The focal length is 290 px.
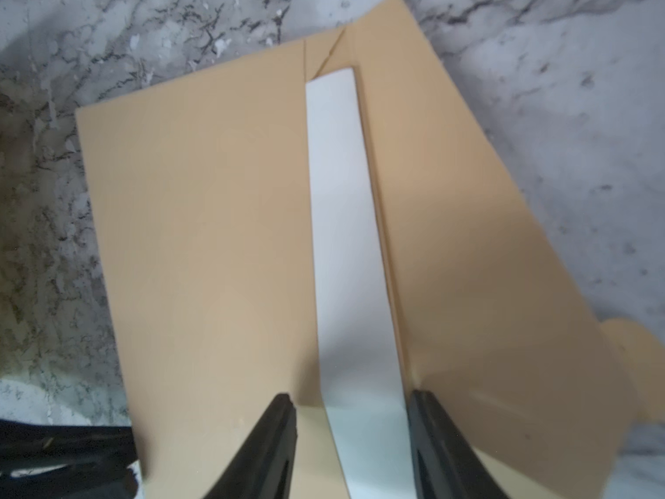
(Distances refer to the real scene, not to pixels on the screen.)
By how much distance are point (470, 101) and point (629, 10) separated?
0.129ft

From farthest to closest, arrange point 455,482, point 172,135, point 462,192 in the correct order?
point 172,135 → point 462,192 → point 455,482

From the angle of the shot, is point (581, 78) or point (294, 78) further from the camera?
point (294, 78)

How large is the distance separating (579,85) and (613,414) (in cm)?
8.2

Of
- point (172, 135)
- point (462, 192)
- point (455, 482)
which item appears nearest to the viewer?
point (455, 482)

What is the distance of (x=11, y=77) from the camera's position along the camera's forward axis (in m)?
0.17

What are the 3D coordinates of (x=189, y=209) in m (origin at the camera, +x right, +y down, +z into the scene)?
(-0.052, -0.014, 0.110)

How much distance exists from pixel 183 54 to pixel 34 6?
0.364ft

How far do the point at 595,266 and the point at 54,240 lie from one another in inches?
9.63

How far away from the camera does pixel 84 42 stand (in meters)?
0.15

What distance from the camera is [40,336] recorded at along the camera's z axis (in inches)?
7.26

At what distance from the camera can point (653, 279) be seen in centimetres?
7.1

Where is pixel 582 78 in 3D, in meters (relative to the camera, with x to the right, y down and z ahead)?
(0.065, -0.042, 0.073)

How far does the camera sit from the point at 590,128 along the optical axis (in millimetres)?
74

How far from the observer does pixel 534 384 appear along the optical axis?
0.263ft

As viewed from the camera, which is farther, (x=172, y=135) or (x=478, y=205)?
(x=172, y=135)

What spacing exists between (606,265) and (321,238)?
7.9 centimetres

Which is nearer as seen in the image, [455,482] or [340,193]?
[455,482]

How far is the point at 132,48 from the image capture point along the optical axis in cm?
13.5

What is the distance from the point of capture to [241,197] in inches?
4.09

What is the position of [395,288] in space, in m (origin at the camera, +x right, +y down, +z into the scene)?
(0.020, 0.011, 0.090)

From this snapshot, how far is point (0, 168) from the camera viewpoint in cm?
18.6

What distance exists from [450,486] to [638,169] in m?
0.09
